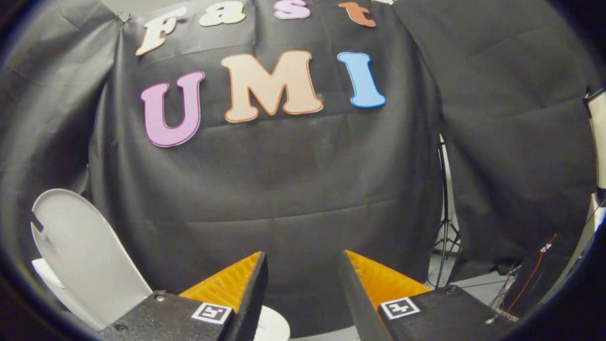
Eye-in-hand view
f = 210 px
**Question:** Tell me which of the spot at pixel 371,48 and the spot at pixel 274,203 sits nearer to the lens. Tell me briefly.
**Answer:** The spot at pixel 274,203, it seems.

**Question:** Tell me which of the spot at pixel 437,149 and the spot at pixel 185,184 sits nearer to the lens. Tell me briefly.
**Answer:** The spot at pixel 185,184, it seems.

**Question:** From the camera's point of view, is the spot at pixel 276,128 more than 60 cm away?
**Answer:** yes

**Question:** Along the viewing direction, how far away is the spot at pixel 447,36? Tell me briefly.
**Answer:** I'd say 67.8 cm.

